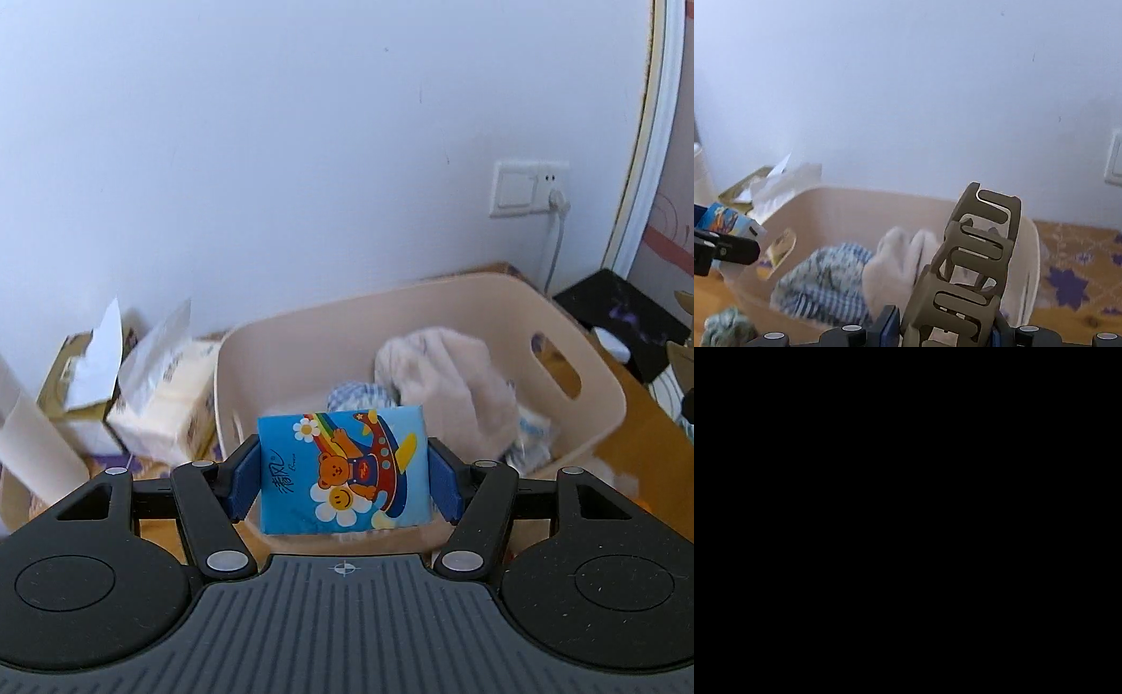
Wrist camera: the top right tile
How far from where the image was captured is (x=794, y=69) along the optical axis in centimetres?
54.2

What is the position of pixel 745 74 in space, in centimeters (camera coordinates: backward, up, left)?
(-56.5, 18.4, 28.7)

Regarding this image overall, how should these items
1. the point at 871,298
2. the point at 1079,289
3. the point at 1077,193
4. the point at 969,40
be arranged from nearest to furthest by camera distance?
the point at 871,298, the point at 1079,289, the point at 969,40, the point at 1077,193

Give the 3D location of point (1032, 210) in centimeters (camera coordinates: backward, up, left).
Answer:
(-54.5, -5.7, -20.0)

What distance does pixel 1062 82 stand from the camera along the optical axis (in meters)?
0.451

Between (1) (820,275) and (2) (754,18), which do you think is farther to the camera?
(2) (754,18)

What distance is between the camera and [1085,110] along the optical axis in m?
0.457

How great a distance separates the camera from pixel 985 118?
0.504m

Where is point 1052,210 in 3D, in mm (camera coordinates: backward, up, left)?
(-536, -56, -233)

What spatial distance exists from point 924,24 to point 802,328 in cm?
40.7

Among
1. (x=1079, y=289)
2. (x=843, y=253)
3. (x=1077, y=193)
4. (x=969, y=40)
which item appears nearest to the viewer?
(x=843, y=253)

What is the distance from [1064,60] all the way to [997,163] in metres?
0.186

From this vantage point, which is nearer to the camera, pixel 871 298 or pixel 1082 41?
pixel 871 298

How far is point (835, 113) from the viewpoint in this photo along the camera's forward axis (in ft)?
1.838

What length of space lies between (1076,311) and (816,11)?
0.555 m

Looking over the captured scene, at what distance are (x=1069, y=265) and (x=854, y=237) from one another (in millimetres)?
301

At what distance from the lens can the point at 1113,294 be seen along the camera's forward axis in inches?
15.39

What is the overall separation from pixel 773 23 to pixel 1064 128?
0.479m

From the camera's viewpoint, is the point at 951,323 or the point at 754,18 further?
the point at 754,18

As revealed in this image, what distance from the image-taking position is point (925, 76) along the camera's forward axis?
0.500 metres

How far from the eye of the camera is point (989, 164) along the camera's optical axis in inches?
20.96

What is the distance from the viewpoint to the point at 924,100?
515 millimetres

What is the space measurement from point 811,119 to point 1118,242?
539mm
